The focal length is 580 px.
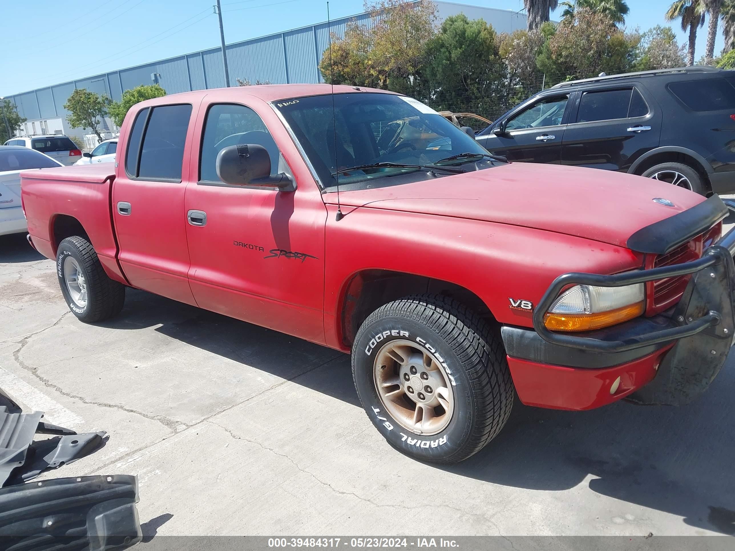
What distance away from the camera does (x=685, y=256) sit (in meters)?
2.73

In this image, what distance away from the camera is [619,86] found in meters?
7.62

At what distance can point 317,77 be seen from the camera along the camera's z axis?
33438mm

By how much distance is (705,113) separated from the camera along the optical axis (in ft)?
22.7

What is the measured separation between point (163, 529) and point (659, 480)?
2312 mm

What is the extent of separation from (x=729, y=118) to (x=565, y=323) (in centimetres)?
598

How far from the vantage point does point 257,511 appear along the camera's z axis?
8.89 ft

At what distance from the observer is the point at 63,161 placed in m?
20.1

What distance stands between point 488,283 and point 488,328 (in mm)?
315

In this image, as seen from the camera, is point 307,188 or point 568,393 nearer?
point 568,393

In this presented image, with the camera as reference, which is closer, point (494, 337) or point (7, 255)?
point (494, 337)

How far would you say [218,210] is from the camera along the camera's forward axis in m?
3.66

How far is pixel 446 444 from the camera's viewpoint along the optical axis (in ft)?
9.18

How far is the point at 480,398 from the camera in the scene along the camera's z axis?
2607 mm

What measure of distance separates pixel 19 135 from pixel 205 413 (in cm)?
6292

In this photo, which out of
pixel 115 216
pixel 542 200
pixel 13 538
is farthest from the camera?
pixel 115 216

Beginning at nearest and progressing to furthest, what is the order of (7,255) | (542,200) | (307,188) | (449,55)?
1. (542,200)
2. (307,188)
3. (7,255)
4. (449,55)

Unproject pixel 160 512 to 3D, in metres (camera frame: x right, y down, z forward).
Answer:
(-0.98, 1.12, 2.75)

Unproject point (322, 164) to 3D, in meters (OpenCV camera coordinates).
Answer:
(-0.26, -0.63, 3.31)

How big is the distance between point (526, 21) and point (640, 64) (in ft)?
38.5

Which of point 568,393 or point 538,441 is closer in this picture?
point 568,393

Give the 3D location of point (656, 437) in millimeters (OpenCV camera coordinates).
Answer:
(1534, 861, 3088)

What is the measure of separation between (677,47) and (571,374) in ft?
123
